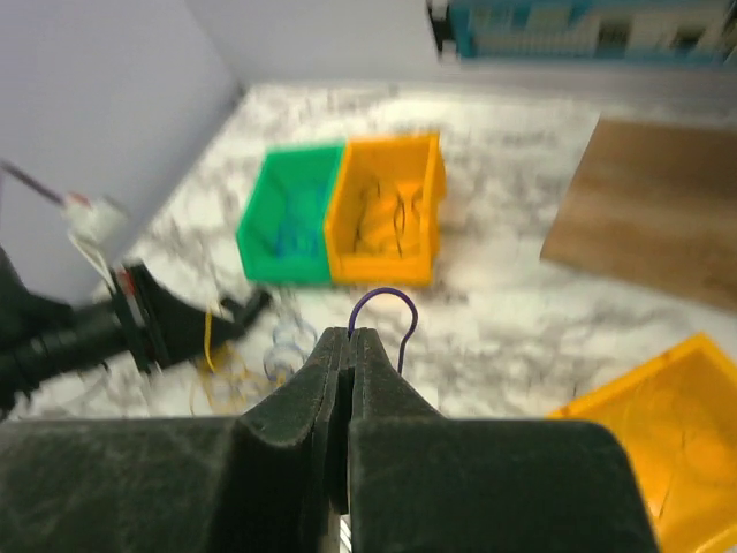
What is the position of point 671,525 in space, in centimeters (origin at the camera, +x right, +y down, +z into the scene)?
(23.4, 19.3, 34.9)

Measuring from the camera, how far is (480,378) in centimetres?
45.8

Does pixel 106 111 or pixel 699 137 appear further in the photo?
pixel 106 111

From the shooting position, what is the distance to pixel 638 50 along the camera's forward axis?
0.815 feet

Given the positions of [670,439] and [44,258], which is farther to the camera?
[44,258]

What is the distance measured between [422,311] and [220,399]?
0.261 meters

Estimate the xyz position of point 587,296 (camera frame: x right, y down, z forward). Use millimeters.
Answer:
(224, 18, 467)

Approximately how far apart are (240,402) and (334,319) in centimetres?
14.6

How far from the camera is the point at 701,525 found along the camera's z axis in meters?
0.331

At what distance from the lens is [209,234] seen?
2.274ft

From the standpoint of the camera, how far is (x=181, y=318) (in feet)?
1.362

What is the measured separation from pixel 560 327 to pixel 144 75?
0.751 meters

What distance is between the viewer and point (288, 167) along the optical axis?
0.634 m

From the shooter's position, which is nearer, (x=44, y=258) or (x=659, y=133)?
(x=659, y=133)

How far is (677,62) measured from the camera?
24.3cm

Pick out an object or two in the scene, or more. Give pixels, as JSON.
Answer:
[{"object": "purple cable", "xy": [386, 290]}]

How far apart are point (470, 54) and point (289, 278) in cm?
33.9

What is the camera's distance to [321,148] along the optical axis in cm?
59.0
